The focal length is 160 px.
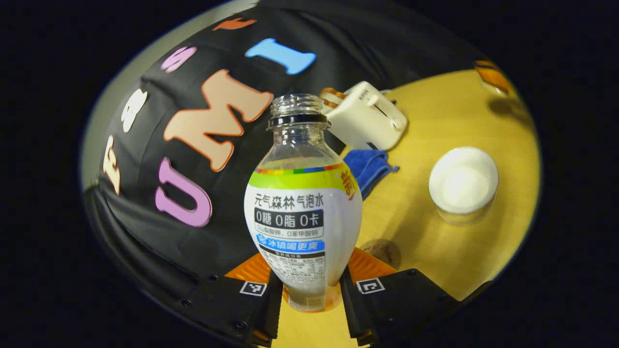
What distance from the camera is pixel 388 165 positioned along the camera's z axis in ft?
0.97

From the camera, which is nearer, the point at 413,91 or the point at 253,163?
the point at 413,91

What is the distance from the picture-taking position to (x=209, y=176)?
53.3 centimetres

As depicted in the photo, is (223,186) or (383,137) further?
(223,186)

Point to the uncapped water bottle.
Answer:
(303, 212)

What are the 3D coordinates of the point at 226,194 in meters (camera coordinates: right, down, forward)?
(-0.355, 0.082, 0.570)

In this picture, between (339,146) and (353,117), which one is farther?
(339,146)

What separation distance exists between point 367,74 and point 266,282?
0.86 meters

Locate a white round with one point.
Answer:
[463, 180]

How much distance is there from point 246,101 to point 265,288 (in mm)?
657

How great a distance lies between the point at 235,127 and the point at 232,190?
285mm

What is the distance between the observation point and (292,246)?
63 mm

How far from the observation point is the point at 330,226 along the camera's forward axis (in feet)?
0.21

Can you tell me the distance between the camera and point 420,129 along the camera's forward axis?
0.27 m

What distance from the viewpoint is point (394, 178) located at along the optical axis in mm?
264

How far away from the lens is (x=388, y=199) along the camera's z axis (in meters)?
0.25

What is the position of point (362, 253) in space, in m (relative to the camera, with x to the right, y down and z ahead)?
(0.041, 0.070, 0.106)

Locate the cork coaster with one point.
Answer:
[382, 252]

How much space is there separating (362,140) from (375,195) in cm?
21.2

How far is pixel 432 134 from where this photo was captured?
23.0 centimetres
